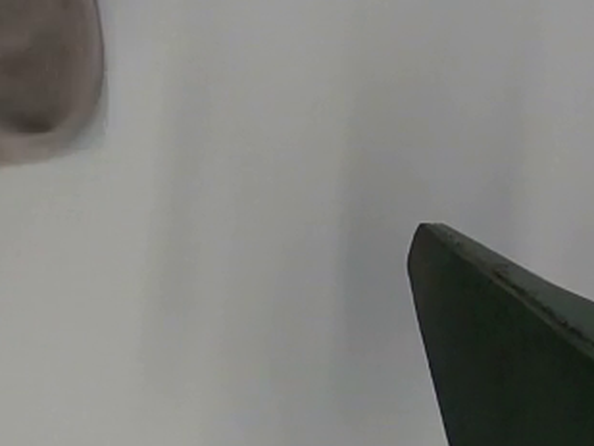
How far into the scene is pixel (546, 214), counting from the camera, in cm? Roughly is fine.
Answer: about 30 cm
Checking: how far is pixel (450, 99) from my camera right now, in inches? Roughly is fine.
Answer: about 13 in
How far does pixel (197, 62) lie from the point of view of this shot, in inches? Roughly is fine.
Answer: about 15 in
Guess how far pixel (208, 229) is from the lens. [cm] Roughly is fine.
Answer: about 35 cm
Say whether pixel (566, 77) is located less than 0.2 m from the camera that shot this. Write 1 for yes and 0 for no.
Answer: 0
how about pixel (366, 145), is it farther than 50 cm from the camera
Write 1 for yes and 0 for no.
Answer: 0
